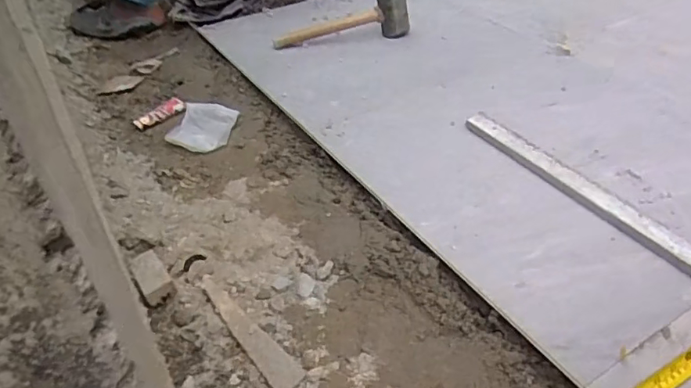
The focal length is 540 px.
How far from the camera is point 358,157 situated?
85.5 cm

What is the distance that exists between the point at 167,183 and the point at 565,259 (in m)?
0.61

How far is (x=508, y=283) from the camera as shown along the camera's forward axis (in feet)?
2.17

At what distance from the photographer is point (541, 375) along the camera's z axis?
0.60 m

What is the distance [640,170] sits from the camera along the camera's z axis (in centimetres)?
82.1

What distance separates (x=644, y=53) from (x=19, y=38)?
1173 millimetres

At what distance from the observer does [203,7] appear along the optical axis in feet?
4.25

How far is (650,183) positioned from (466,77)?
41.2 cm

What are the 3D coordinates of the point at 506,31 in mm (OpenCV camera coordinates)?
(367, -370, 1223)

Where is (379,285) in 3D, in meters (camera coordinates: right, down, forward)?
(0.045, 0.120, 0.712)

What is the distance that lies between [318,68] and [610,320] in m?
0.72

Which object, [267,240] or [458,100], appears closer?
[267,240]

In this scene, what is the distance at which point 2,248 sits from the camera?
5.81 inches

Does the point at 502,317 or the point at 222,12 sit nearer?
the point at 502,317

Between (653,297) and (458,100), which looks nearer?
(653,297)

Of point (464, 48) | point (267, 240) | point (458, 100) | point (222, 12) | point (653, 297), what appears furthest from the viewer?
point (222, 12)

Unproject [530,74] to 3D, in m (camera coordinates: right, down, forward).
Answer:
(0.374, -0.242, 1.086)

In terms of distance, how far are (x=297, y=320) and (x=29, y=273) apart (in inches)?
21.64

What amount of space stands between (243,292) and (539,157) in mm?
475

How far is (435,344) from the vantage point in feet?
2.14

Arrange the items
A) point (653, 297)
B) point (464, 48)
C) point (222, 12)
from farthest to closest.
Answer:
point (222, 12)
point (464, 48)
point (653, 297)

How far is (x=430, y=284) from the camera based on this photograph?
0.68m

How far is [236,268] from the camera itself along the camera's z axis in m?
0.74
